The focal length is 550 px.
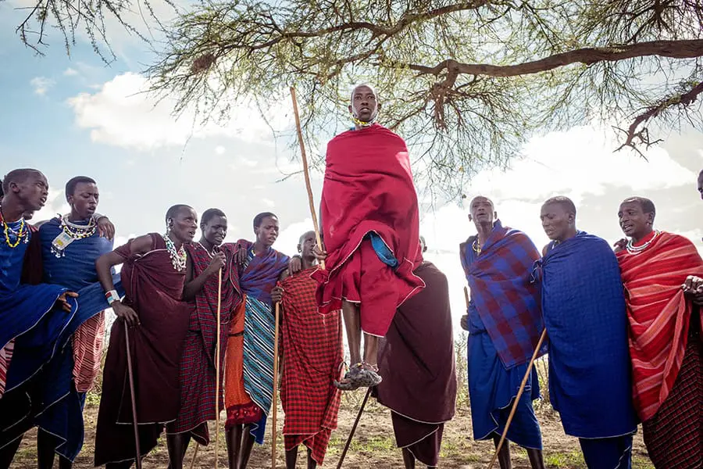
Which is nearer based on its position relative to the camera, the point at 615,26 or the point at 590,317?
the point at 590,317

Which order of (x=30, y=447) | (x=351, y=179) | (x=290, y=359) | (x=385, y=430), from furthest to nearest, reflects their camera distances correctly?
(x=385, y=430) → (x=30, y=447) → (x=290, y=359) → (x=351, y=179)

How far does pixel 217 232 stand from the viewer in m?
5.79

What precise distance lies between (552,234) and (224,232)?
3290mm

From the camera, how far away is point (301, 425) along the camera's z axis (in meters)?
5.09

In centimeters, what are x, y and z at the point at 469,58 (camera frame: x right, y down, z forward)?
(187, -280, 883)

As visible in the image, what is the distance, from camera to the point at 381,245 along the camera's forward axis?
412cm

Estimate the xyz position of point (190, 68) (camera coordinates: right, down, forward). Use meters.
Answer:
(-2.11, -2.18, 7.29)

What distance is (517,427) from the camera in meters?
5.05

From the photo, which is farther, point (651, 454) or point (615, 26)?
point (615, 26)

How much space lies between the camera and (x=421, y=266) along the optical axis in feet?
16.9

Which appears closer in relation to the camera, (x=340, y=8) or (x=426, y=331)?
(x=426, y=331)

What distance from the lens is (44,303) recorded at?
4.73m

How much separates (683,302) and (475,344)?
182 centimetres

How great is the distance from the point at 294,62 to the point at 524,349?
4.90m

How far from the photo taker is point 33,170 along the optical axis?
494cm

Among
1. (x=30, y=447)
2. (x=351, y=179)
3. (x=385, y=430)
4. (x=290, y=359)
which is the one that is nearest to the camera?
(x=351, y=179)

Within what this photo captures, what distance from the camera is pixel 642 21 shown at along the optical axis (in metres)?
8.45

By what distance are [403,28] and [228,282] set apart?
4.12 m

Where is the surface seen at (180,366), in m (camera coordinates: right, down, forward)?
(-1.64, 1.27, 5.32)

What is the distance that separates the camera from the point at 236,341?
562 cm

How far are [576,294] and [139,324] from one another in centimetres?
393

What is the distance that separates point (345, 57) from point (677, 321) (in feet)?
17.4
